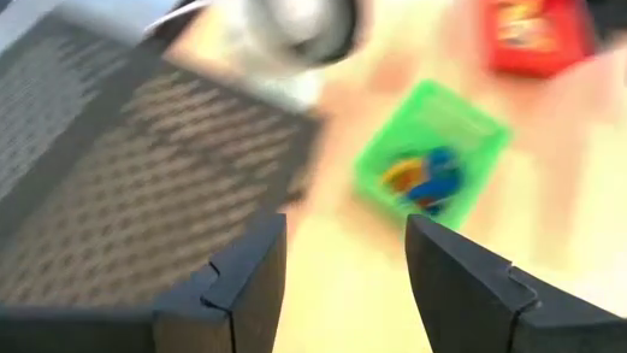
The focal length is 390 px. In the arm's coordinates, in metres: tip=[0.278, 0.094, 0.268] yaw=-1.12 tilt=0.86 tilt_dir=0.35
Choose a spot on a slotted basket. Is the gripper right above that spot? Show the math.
Slotted basket: at (435, 122)
Spot straight below the gripper: (287, 335)
Gap right in the picture: about 0.169 m
Gap up in the picture: about 0.233 m
Picture right, in the arm's axes = (cos(yaw), sin(yaw)) = (cos(-1.12), sin(-1.12)) = (0.436, -0.900)
Picture up, in the arm's axes = (-sin(yaw), cos(yaw)) = (0.900, 0.436)
Move = gap right * picture right + gap up * picture up = 0.169 * (0.436, -0.900) + 0.233 * (0.900, 0.436) = (0.283, -0.051) m
Goal = tip + move = (0.278, 0.094) + (0.283, -0.051) = (0.561, 0.043) m
Length of the move = sqrt(0.283^2 + (-0.051)^2) = 0.288 m
Lined up (within 0.02 m)? 0.288 >= 0.02, so no
